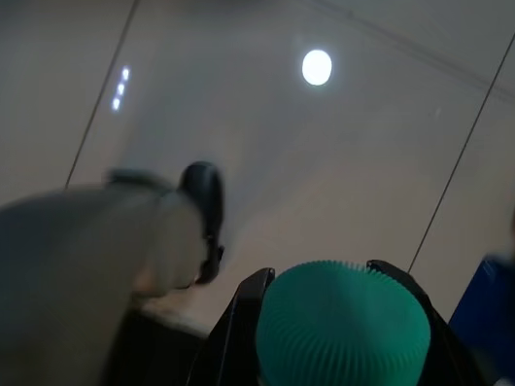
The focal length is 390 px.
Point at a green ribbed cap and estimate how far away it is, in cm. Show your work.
Location: (342, 341)
Edge pixels: (257, 326), (422, 367)
Span in the image = √((422 - 257)² + (367 - 326)²) = 170 px
True span ≈ 2.8 cm
Distance from the camera = focal length × true span / span in the image = 390 × 2.8 / 170 = 6.4 cm
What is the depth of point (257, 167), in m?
0.615
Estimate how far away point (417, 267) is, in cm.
65.6
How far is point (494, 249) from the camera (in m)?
0.663
